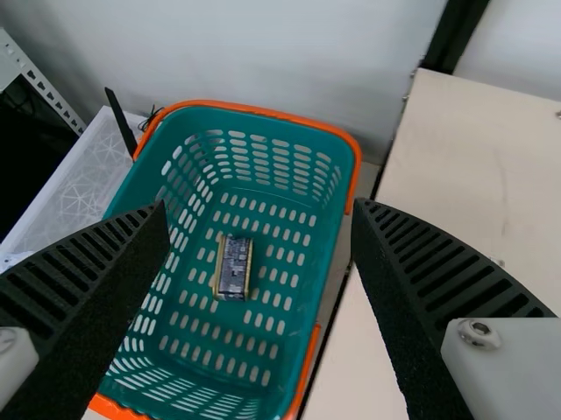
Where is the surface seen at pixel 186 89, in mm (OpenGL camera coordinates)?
(-208, 254, -753)

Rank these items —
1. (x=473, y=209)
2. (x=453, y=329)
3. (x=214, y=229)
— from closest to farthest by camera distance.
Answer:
(x=453, y=329) < (x=473, y=209) < (x=214, y=229)

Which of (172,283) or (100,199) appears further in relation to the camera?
(100,199)

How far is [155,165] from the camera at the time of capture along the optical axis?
1.476 ft

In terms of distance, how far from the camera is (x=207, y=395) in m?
0.425

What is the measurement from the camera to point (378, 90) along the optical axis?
551 mm

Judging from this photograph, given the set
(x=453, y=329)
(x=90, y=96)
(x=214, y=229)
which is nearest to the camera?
(x=453, y=329)

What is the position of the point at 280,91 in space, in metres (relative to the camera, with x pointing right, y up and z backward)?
(-0.001, 0.213, -0.642)

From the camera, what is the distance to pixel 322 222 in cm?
53.5

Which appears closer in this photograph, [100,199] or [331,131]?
[331,131]

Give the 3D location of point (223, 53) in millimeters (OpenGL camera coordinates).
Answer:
(-103, 273, -616)

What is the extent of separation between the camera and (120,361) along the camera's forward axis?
1.385 feet

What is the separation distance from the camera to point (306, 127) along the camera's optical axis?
462mm

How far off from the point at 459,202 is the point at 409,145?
3.23 inches

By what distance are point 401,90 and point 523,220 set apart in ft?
0.919

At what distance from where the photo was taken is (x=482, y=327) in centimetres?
6.8

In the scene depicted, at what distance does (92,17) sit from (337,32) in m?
0.506

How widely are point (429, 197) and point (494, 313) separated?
0.976 ft

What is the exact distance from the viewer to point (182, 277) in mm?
561

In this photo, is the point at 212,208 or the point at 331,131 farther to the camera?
the point at 212,208

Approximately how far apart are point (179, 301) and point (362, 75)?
463 mm

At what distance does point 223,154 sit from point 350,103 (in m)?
0.240

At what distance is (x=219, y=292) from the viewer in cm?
49.6
